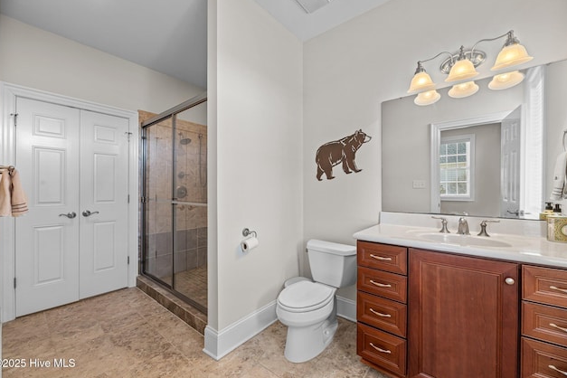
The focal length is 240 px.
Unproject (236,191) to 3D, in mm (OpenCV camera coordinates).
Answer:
(-373, 18, 1910)

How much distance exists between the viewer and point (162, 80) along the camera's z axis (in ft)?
10.6

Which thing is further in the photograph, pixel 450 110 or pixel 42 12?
pixel 42 12

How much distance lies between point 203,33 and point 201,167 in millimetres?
1350

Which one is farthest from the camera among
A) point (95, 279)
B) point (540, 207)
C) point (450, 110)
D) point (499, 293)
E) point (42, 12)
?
point (95, 279)

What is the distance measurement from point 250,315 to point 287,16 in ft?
8.75

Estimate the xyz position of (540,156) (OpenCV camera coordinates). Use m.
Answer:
(1.58, -0.20, 1.49)

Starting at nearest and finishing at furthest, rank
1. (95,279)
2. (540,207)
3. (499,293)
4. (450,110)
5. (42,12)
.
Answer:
(499,293), (540,207), (450,110), (42,12), (95,279)

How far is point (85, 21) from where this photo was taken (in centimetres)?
224

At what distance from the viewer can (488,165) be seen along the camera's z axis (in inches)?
66.0

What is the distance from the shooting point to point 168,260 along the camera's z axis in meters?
2.65

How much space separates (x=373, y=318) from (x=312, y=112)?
1.91 meters

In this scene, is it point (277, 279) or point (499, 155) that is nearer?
point (499, 155)

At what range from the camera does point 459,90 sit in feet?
5.70

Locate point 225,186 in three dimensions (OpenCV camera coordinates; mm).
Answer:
(-438, -17, 1826)

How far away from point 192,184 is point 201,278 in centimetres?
91

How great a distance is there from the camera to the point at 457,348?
4.26 ft

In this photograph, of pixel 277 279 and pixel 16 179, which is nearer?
pixel 16 179

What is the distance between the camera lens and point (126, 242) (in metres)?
2.92

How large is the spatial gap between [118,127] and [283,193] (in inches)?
85.0

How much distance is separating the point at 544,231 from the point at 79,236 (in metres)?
3.95

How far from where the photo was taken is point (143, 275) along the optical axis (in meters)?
3.01

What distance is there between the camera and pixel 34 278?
7.59ft
